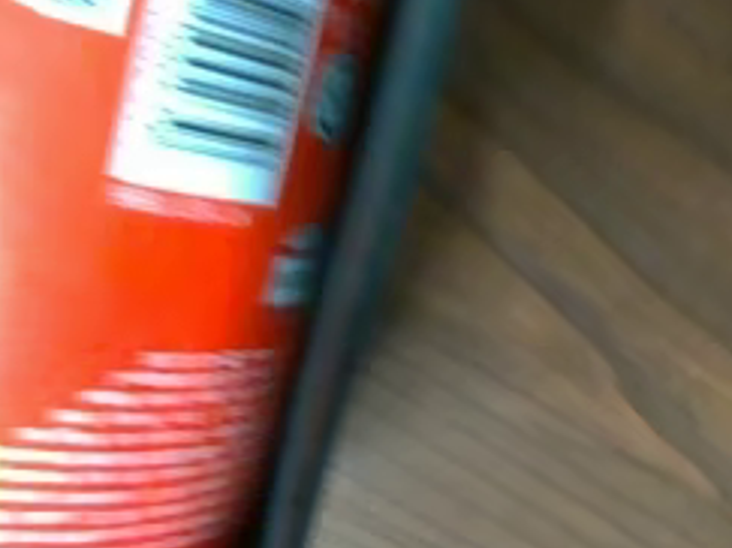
For the log: distance between the spot at <248, 323> and the spot at <82, 377> (cm)?
Answer: ~1.9 cm
For the log: distance between the spot at <537, 248> and the spot at <73, 233> (cm)?
Answer: ~9.5 cm
For the log: distance between the spot at <537, 489> and the spot at <411, 389> (cm)?
Answer: ~3.2 cm
So how far away from us is the spot at <248, 323> in this picture (cm)?
Answer: ~11.3 cm
Which lies at a shorter distance from the camera: the spot at <489, 420> or the spot at <82, 377>?
Answer: the spot at <82, 377>
the spot at <73, 233> vs the spot at <411, 389>, which is further away
Answer: the spot at <411, 389>
